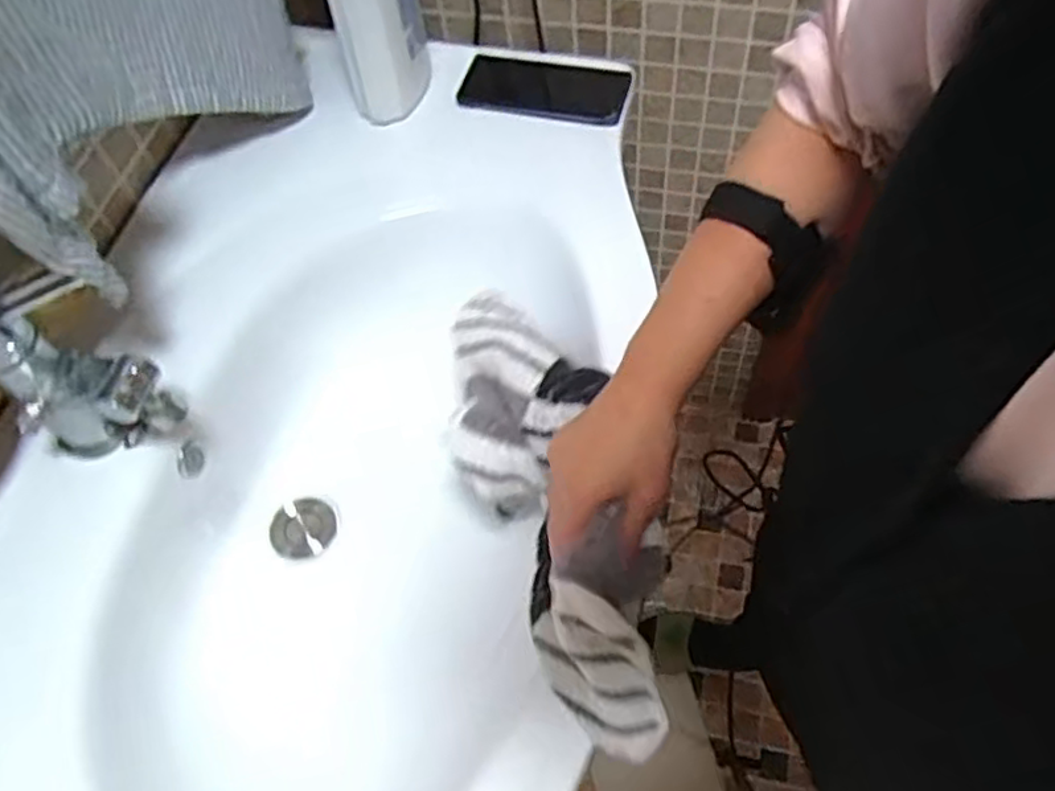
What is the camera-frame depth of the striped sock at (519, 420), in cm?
57.2
